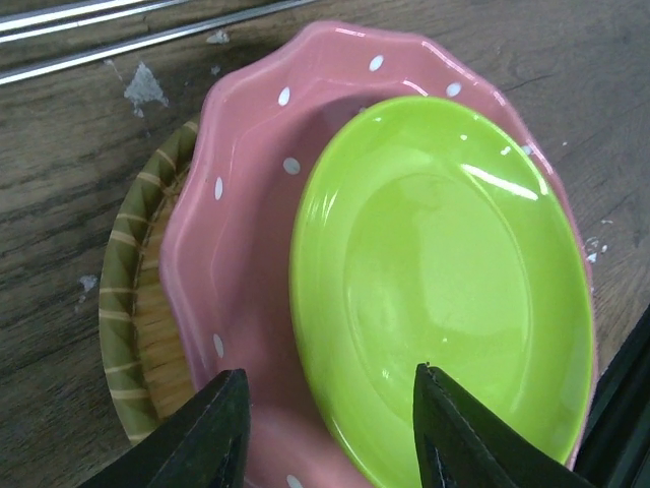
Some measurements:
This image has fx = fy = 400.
- Quick one: how much further out is the green plate at (x=447, y=285) than the tan woven plate at (x=133, y=315) (centimeters)? Format: JSON
- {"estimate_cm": 4.2}
- Quick one: how much further out is the surface at (x=443, y=185) than the surface at (x=164, y=244) (centimeters)? Format: JSON
- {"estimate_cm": 7.1}
- Quick one: how much further out is the surface at (x=616, y=394) than the pink plate at (x=253, y=172) (centimeters)? Format: JSON
- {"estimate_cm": 14.0}
- Quick one: how much further out is the surface at (x=537, y=444) than the surface at (x=9, y=378) (centimeters)? Format: JSON
- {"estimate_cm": 3.4}
- Quick one: how much further out is the surface at (x=65, y=321) than the surface at (x=180, y=415) (centimeters)? Format: JSON
- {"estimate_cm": 5.9}
- Tell me how far it is between the pink plate at (x=253, y=172) and the tan woven plate at (x=133, y=315). Answer in centimeters. Format: JSON
- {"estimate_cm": 5.7}
- The surface at (x=180, y=415) to the green plate at (x=447, y=285), how far (centimeters)? Format: JSON
- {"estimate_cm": 11.7}
